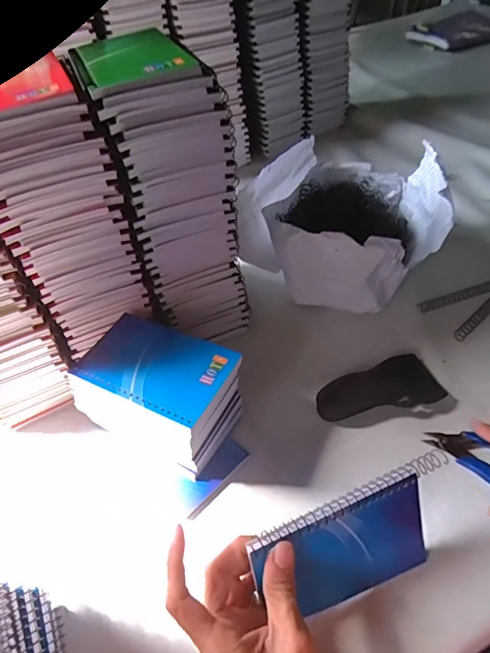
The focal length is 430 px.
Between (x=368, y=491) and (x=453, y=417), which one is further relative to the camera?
(x=453, y=417)

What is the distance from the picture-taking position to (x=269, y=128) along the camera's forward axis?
0.767m

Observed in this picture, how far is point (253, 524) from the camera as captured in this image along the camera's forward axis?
14.28 inches

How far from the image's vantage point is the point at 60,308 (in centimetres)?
39.7

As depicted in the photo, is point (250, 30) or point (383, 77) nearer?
point (250, 30)

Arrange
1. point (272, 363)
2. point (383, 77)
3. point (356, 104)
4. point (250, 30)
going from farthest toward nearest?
point (383, 77)
point (356, 104)
point (250, 30)
point (272, 363)

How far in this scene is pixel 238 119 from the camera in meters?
0.718

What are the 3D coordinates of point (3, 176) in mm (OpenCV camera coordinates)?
(-170, -105, 304)

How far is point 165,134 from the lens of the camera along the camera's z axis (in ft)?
1.080

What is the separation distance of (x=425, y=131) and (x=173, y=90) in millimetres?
587

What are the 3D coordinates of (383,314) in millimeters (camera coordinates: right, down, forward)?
(163, -14, 509)

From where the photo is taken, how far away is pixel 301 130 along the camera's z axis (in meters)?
0.793

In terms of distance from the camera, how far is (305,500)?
0.372 metres

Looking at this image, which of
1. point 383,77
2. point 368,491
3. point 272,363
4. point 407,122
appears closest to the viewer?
point 368,491

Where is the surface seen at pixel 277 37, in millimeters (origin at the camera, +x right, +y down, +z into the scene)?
(50, -454, 681)

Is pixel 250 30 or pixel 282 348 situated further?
pixel 250 30

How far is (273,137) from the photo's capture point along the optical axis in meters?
0.779

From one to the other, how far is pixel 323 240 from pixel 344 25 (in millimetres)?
496

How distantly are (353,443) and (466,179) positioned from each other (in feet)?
1.622

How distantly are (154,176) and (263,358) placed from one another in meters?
0.256

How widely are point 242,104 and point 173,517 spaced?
0.630m

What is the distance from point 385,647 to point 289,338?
12.21 inches

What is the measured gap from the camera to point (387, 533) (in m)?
0.311
